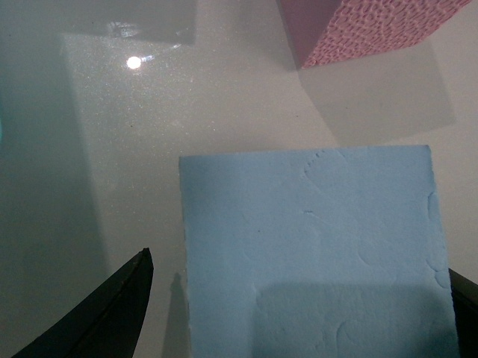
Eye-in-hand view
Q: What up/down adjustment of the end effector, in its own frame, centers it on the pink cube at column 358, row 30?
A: Move 63 mm up.
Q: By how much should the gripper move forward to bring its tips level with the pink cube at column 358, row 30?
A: Close to 47 mm.
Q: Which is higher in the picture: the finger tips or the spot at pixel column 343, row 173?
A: The spot at pixel column 343, row 173 is higher in the picture.
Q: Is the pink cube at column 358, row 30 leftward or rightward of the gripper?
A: My answer: right.
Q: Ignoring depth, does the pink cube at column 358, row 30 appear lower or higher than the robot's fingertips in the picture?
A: The pink cube at column 358, row 30 is higher in the picture.
